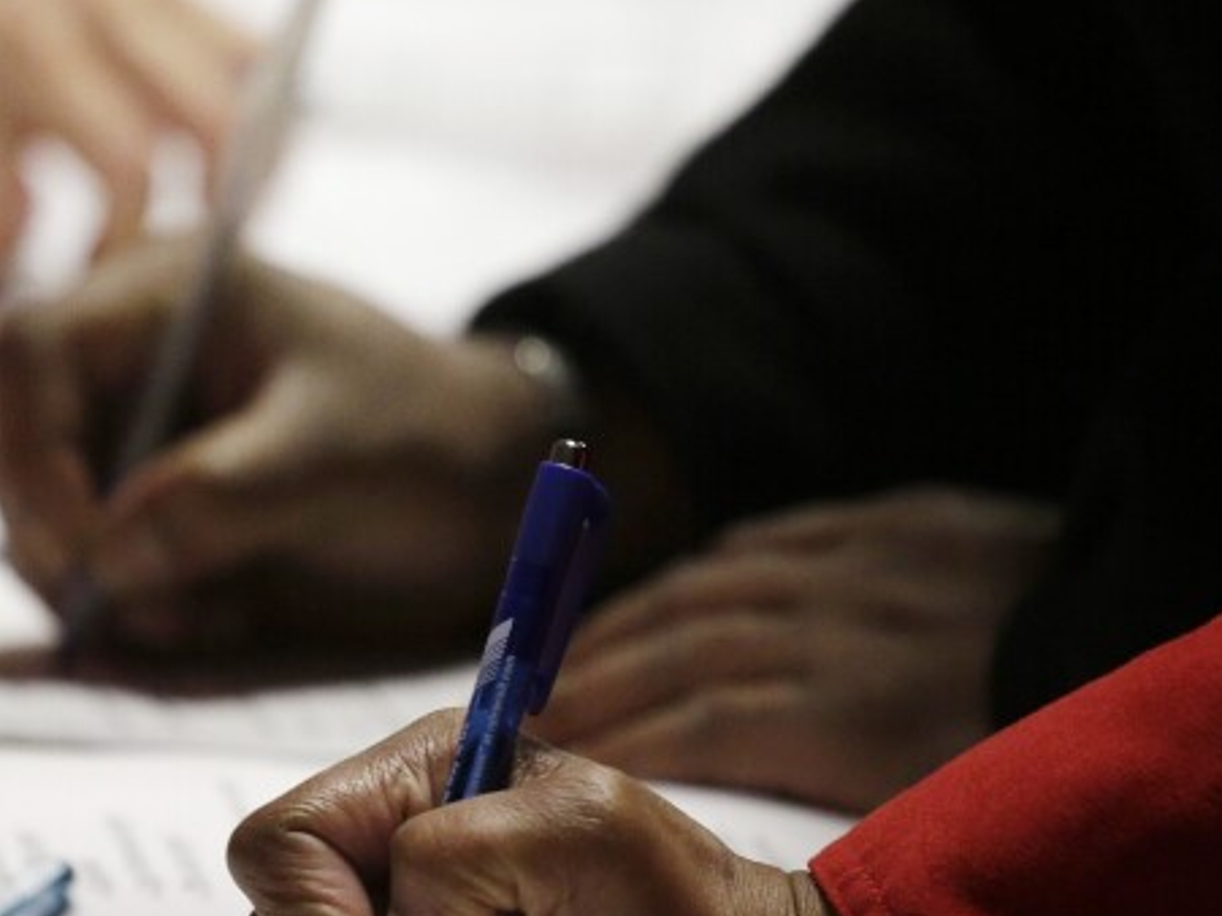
A ruler laid along the blue pen clip located at (578, 556) would read about 1.9 inches.
